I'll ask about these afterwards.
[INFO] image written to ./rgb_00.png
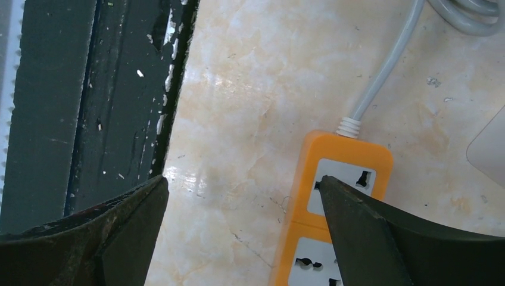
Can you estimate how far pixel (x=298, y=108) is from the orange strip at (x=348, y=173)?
0.057 m

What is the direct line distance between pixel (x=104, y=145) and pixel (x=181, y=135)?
0.060 m

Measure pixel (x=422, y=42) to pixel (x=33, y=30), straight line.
0.269 m

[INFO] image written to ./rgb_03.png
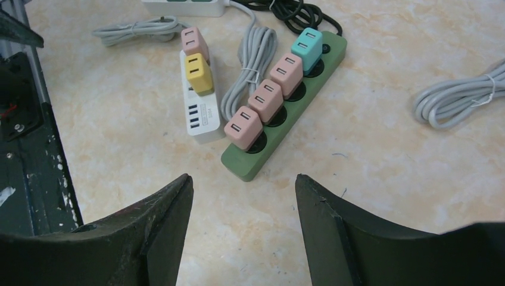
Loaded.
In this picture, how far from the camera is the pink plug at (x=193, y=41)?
0.358 m

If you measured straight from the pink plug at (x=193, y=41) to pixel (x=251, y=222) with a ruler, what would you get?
0.257 m

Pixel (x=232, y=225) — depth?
0.335 m

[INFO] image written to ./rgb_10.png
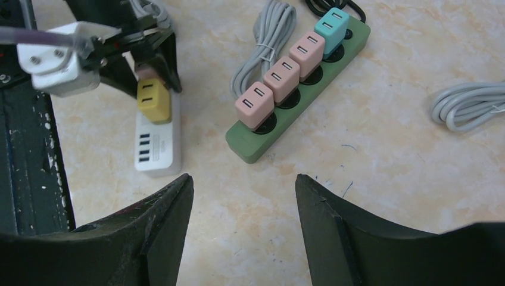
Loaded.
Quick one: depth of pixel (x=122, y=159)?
0.353 m

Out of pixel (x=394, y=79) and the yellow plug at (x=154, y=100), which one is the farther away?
Pixel (x=394, y=79)

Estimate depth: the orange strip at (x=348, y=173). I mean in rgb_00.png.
0.145 m

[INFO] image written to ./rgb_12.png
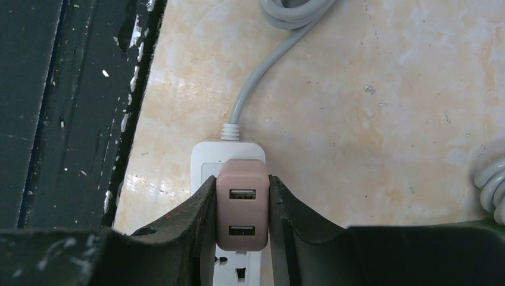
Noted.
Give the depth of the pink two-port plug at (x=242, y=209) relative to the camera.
0.123 m

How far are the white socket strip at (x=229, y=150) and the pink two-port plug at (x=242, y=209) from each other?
0.052 m

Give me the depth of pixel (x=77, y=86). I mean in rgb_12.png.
0.193 m

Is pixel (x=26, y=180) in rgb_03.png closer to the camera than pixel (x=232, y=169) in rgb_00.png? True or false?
False

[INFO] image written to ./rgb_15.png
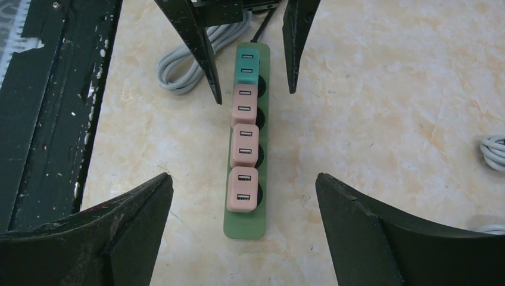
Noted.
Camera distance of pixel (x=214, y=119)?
0.340 m

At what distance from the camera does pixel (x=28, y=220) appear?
0.287 m

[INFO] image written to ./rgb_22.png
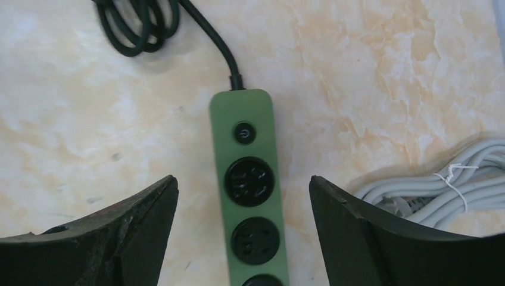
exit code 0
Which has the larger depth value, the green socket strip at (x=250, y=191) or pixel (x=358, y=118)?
Pixel (x=358, y=118)

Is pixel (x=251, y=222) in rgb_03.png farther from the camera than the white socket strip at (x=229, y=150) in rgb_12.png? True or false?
True

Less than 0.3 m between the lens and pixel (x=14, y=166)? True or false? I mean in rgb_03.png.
False

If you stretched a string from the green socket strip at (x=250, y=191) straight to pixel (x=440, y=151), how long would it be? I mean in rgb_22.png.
0.192 m

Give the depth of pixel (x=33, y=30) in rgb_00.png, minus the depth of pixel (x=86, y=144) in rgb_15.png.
-0.134 m

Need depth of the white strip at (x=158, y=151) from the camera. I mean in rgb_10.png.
0.317 m

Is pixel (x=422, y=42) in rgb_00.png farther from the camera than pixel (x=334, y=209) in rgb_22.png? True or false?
True

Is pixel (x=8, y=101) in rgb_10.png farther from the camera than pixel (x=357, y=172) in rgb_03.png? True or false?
True

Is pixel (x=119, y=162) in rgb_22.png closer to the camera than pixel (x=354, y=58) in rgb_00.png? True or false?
False

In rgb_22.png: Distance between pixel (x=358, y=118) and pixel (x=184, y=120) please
0.150 m

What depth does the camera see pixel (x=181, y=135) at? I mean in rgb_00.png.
0.189 m

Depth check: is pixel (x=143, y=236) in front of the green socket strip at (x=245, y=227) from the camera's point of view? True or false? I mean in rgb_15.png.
True

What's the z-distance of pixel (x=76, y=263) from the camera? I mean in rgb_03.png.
0.049 m

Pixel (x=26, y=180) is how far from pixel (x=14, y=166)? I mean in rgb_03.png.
0.038 m

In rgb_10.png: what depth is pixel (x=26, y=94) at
0.404 m

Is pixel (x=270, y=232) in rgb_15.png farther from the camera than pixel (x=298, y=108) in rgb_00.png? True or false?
True

